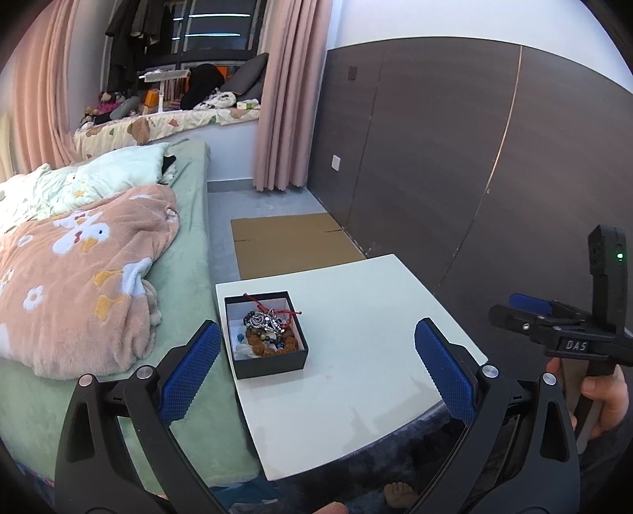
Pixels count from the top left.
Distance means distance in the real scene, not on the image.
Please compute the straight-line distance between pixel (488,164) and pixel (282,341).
About 80.6 cm.

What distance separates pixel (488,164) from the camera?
About 62.3 cm.

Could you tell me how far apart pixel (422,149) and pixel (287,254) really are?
About 85.2 cm.

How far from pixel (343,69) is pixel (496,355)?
About 176.9 cm.

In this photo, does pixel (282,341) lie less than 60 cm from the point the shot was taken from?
Yes.

